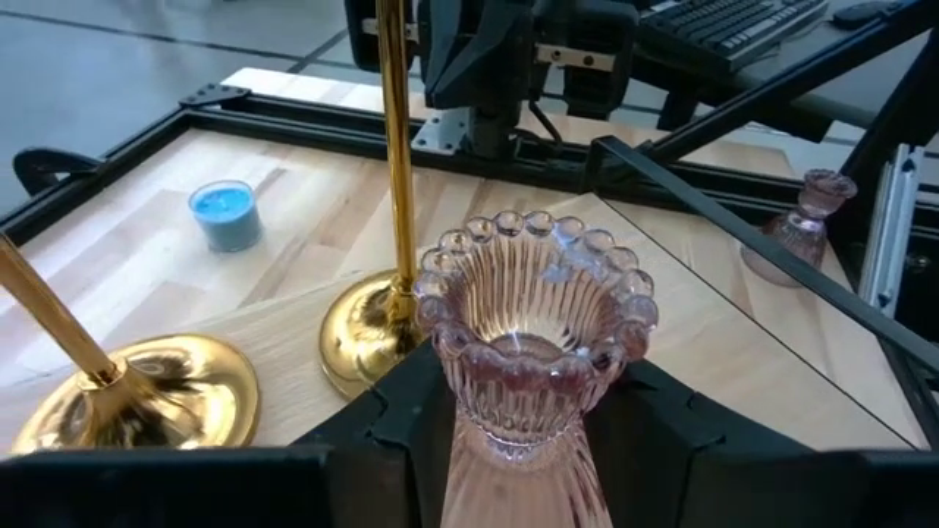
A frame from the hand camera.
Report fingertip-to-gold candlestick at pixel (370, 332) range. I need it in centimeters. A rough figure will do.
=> 8 cm.
